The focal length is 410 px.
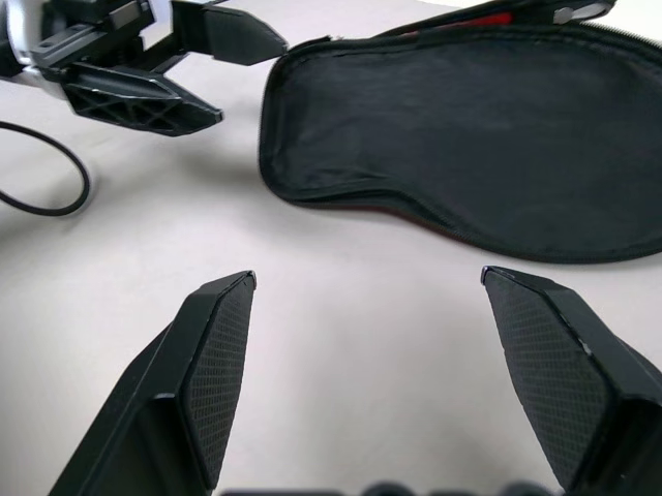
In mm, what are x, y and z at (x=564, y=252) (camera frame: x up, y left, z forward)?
(-2, -120, 203)

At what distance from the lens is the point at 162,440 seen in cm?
6.1

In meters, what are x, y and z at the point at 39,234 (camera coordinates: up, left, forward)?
(0.009, 0.192, 0.271)

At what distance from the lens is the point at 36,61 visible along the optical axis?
188 mm

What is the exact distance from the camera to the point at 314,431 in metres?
0.158

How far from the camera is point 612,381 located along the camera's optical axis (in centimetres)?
6.0

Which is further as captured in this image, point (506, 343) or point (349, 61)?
point (349, 61)

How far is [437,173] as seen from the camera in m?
0.246

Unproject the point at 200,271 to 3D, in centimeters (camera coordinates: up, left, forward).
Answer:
(-1.3, 7.1, 23.2)

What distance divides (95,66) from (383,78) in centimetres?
19.1

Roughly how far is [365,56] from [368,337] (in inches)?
8.71

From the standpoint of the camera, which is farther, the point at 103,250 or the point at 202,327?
the point at 103,250

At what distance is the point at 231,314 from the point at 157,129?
14.5 cm

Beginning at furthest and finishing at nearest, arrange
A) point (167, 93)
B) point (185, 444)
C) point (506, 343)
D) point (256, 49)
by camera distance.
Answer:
1. point (256, 49)
2. point (167, 93)
3. point (506, 343)
4. point (185, 444)

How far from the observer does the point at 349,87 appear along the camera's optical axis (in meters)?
0.298

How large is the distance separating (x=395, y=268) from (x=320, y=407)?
85mm

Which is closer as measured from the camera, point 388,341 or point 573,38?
point 388,341

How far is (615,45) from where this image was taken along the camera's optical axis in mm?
281

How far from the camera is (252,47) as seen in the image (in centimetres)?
24.7

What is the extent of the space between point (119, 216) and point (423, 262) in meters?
0.200

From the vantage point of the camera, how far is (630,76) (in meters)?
0.270

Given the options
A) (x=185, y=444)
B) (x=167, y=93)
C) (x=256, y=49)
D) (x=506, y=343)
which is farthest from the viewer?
(x=256, y=49)

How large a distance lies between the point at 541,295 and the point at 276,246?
175 millimetres
